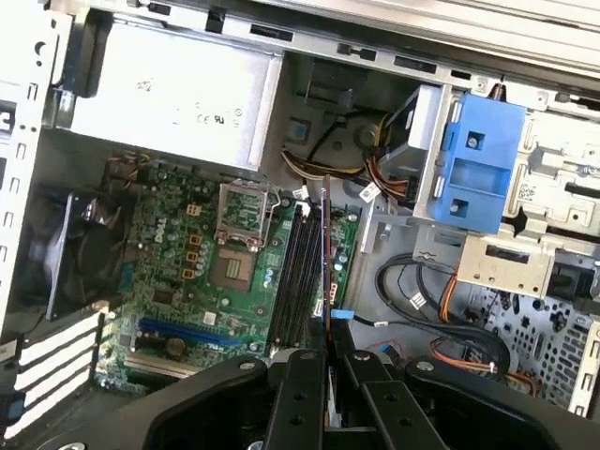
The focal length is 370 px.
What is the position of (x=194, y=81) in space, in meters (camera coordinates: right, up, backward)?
(-0.070, 0.098, -0.242)

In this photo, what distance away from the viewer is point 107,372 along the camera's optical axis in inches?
15.76

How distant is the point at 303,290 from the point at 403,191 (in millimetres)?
142

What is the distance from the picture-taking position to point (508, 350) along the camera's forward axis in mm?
325

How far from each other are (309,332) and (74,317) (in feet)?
0.968

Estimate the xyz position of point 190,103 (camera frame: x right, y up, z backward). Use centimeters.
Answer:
(-7.3, 8.3, -24.3)

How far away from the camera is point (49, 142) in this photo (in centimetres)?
24.2

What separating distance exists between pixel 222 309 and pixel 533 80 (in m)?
0.335

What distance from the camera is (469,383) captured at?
0.325 ft

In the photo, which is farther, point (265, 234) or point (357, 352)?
point (265, 234)

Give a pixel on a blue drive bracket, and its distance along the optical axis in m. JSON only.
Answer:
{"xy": [480, 163], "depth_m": 0.232}

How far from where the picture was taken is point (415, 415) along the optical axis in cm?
8.2

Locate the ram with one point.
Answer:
(326, 247)

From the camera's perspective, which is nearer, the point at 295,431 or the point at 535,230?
the point at 295,431

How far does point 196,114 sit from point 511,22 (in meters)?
0.201

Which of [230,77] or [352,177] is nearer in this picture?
[230,77]

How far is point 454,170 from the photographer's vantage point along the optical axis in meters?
0.237

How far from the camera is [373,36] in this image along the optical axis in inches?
8.91

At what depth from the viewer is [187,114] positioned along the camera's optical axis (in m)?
0.244
